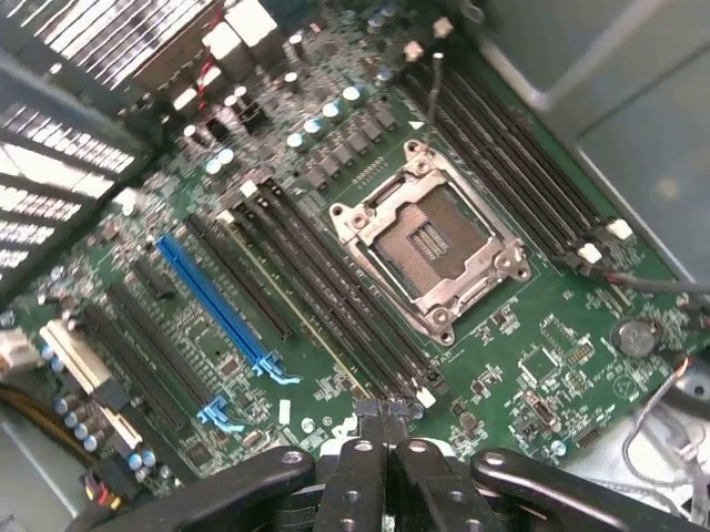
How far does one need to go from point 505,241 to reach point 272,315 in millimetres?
137

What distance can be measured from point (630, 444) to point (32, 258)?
37.3 cm

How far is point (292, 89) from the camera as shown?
0.836 ft

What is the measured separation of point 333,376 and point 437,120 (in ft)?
0.519

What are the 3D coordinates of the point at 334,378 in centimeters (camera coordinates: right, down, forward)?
(-1.1, 6.2, 25.2)

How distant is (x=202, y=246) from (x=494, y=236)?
0.164 meters

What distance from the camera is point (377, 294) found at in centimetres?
25.1

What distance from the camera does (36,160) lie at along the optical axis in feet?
0.645

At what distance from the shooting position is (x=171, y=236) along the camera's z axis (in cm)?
25.8

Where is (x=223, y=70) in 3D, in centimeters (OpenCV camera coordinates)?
(-7.3, -11.2, 24.2)

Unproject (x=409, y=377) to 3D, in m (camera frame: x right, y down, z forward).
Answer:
(0.031, 0.059, 0.244)

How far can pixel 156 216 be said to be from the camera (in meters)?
0.258

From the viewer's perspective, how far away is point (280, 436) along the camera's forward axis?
0.831 feet

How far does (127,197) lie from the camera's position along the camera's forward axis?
260mm

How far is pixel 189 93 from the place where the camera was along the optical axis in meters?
0.243

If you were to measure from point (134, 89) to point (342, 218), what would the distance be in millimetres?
130

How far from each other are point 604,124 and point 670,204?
50 mm

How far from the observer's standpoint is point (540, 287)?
0.246 m
